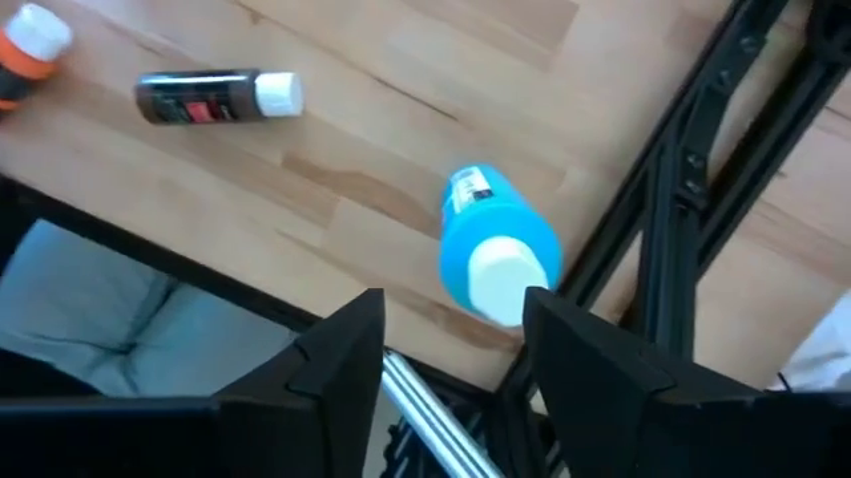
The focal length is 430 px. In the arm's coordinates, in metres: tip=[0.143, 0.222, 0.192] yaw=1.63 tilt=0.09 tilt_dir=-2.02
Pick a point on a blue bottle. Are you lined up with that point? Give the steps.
Blue bottle: pixel (500, 247)
Where the gripper would land: (463, 228)
Gap right in the picture ≈ 0.014 m
Gap up in the picture ≈ -0.002 m
Picture right, in the arm's axes = (cos(yaw), sin(yaw)) = (cos(1.63), sin(1.63)) = (-0.059, 0.998)
Picture up, in the arm's axes = (-sin(yaw), cos(yaw)) = (-0.998, -0.059)
Move = gap right * picture right + gap up * picture up = 0.014 * (-0.059, 0.998) + (-0.002) * (-0.998, -0.059) = (0.001, 0.014) m
Target = tip + move = (0.143, 0.222) + (0.001, 0.014) = (0.144, 0.236) m
Length of the move = sqrt(0.001^2 + 0.014^2) = 0.014 m
Lined up (within 0.02 m)? 0.014 < 0.02, so yes
